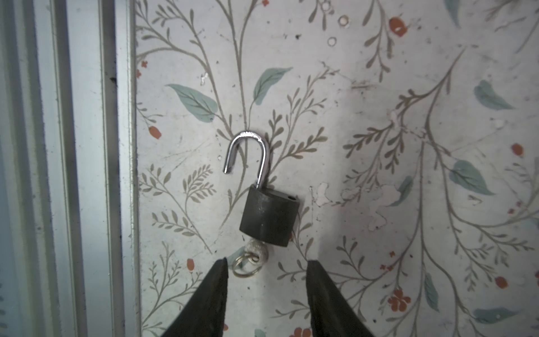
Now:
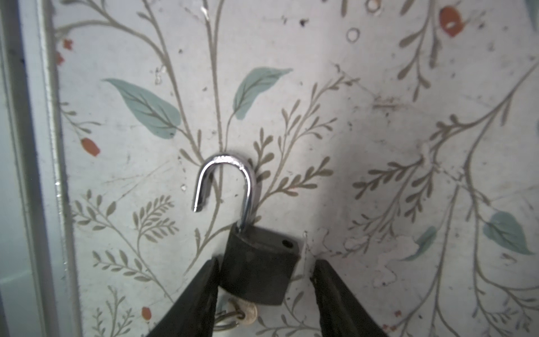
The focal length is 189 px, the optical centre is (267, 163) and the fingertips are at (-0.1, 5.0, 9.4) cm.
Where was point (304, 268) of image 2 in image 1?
[312, 217]
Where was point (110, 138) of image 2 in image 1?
[168, 125]
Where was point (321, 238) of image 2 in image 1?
[323, 191]
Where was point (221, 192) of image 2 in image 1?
[246, 159]
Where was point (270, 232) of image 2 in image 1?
[283, 188]
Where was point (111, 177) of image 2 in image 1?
[168, 153]
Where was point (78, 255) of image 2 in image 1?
[141, 217]
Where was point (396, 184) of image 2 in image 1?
[376, 144]
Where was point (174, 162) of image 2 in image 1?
[213, 139]
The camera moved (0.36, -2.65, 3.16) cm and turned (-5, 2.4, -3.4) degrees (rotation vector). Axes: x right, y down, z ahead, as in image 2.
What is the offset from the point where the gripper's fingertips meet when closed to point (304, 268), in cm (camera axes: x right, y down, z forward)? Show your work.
Same point in image 1: (312, 217)
Lens distortion: small
With the camera's turn undone = (312, 217) rotated by (5, -2.4, 3.4) degrees = (300, 201)
Parallax in y = 201 − 268 = -67 px
Pixels from centre = 201 − 163 = 38 px
Depth = (focal length × move down − pixels from centre × move ahead) / parallax = (189 × (-2.65) − 38 × 3.16) / (-67) = (-500.85 − 120.08) / (-67) = -620.93 / (-67) = 9.3 cm
Right of the camera ≈ 1.8 cm
Down from the camera ≈ 4.8 cm
From the fingertips = (right, down, depth) − fingertips = (1.8, 4.8, 9.3) − (-0.1, 5.0, 9.4) = (1.9, -0.2, -0.1) cm
If I closed now, would that point be between the fingertips? yes
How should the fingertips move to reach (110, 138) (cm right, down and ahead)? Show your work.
Same point in image 1: (168, 125)
Lens distortion: small
With the camera's turn undone = (168, 125) rotated by (5, -2.4, 3.4) degrees = (158, 100)
Parallax in x = 158 − 110 = 48 px
Pixels from centre = 158 − 267 = -109 px
Depth = (focal length × move right − pixels from centre × move ahead) / parallax = (189 × 0.36 − (-109) × 3.16) / 48 = (68.04 − (-344.44)) / 48 = 412.48 / 48 = 8.6 cm
Right of the camera ≈ -7.2 cm
Down from the camera ≈ -1.0 cm
From the fingertips = (right, down, depth) − fingertips = (-7.2, -1.0, 8.6) − (-0.1, 5.0, 9.4) = (-7.1, -6.0, -0.8) cm
If I closed now, would that point be between the fingertips? no
